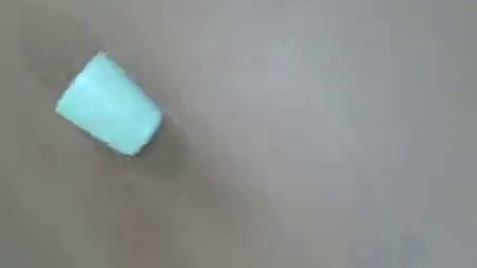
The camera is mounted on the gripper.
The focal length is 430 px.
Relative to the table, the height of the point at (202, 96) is 0.0 inches.
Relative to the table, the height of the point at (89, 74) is 2.6 inches.
